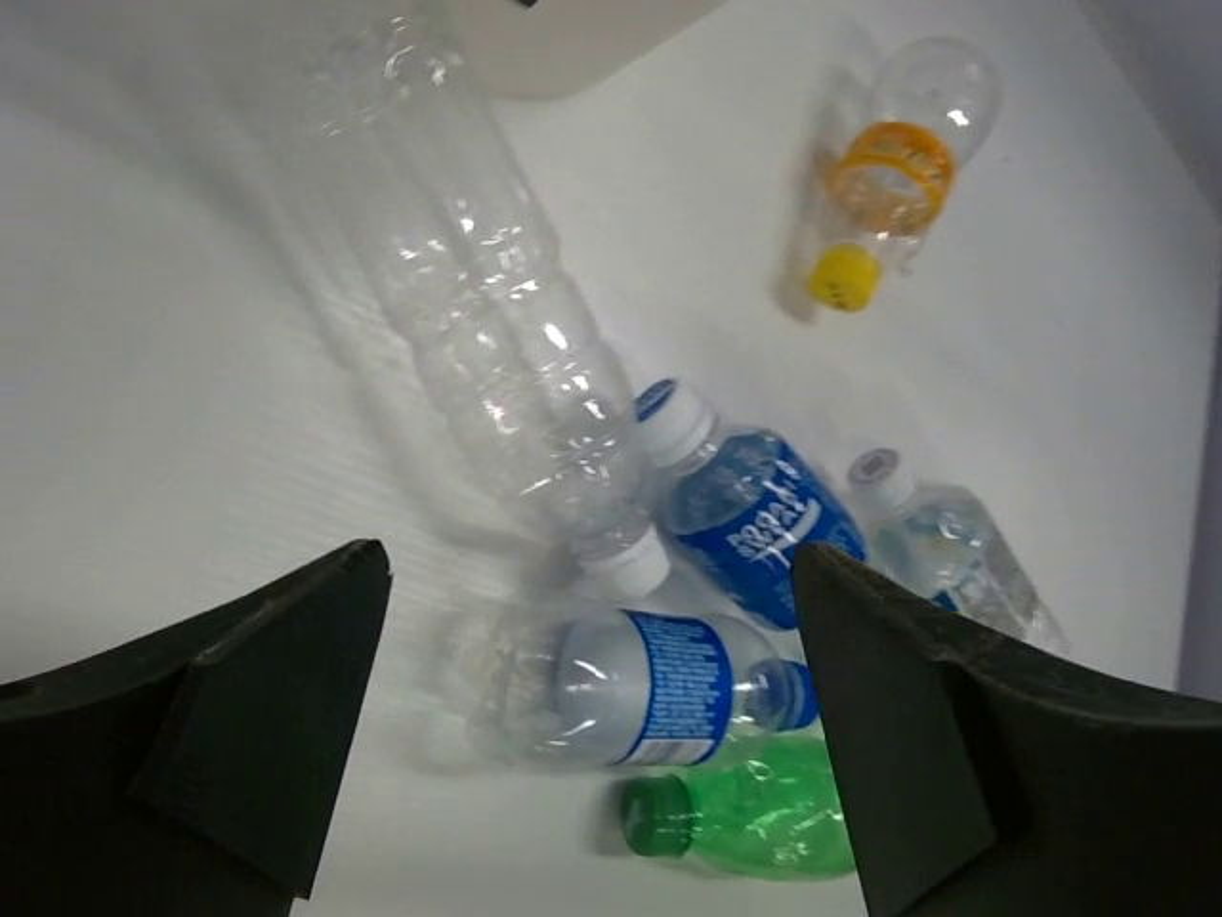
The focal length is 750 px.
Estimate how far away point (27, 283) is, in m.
0.204
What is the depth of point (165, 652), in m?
0.086
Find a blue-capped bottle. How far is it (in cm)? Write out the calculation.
Pixel: (745, 501)
Edges: (681, 546), (787, 444)
Size in the image = sqrt((787 - 681)^2 + (546 - 444)^2) = 147 px
Actual size ≈ 5.9 cm
Distance = focal length * actual size / size in the image = 750 * 5.9 / 147 = 30.1 cm
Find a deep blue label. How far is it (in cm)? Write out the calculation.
Pixel: (684, 725)
Edges: (676, 765), (679, 618)
Size in the image = sqrt((679 - 676)^2 + (765 - 618)^2) = 147 px
Actual size ≈ 5.3 cm
Distance = focal length * actual size / size in the image = 750 * 5.3 / 147 = 27.0 cm
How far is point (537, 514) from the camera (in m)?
0.294
